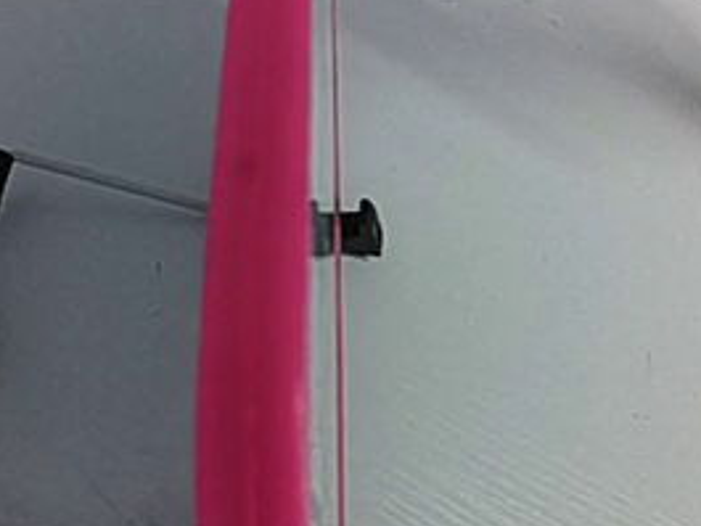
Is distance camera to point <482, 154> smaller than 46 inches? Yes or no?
yes
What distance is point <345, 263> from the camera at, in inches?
Maybe 16 inches.
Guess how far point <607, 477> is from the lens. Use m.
0.40 metres or so.
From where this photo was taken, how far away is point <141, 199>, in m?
0.38 metres.
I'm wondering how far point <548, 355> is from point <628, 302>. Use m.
Just about 0.07 metres.
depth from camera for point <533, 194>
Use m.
The depth is 0.47 metres.
